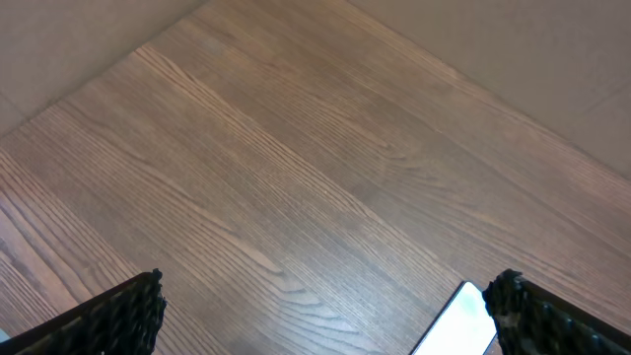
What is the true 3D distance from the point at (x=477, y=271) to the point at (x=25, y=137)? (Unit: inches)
Somewhere around 28.8 inches.

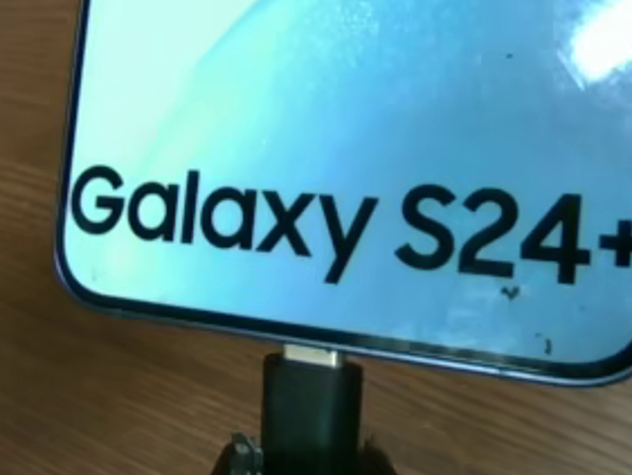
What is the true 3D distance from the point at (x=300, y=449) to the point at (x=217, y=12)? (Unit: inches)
Somewhere around 2.0 inches.

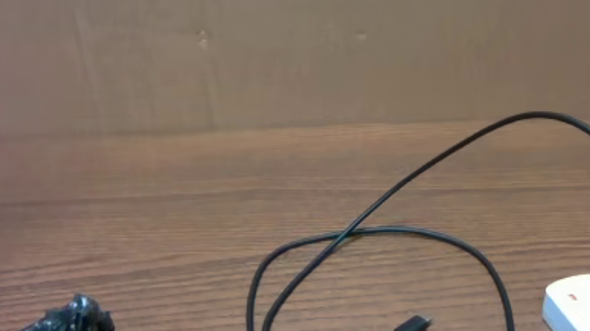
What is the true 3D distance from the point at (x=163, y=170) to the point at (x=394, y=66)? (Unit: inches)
Somewhere around 11.5 inches.

